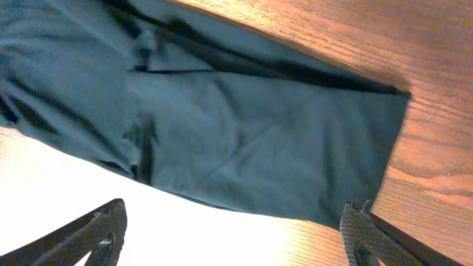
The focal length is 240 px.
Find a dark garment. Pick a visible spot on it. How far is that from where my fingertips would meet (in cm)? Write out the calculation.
Where the fingertips would meet: at (233, 219), depth ≈ 9.5 cm
Dark garment: at (155, 91), depth ≈ 24.6 cm
Forward = object depth − fingertip depth = 24.6 − 9.5 = 15.1 cm
Right of the fingertips ≈ -8.1 cm
Down from the fingertips ≈ -7.7 cm
Straight-line distance = √(forward² + right² + down²) = √(15.1² + (-8.1)² + (-7.7)²) = 18.8 cm
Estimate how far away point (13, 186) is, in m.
0.287
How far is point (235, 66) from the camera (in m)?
0.238
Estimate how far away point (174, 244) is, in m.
0.288
